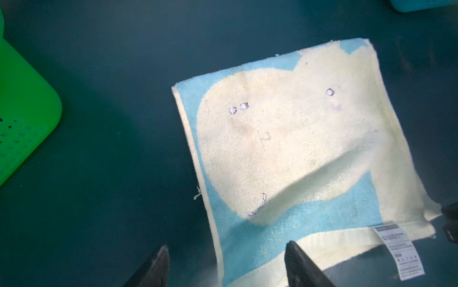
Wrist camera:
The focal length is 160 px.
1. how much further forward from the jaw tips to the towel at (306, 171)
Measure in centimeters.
I'd say 9.0 cm.
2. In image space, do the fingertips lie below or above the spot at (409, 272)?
In the photo, the fingertips are above the spot at (409, 272).
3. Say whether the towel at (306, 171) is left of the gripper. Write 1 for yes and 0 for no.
0
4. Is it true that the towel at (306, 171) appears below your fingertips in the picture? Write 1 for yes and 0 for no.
0.
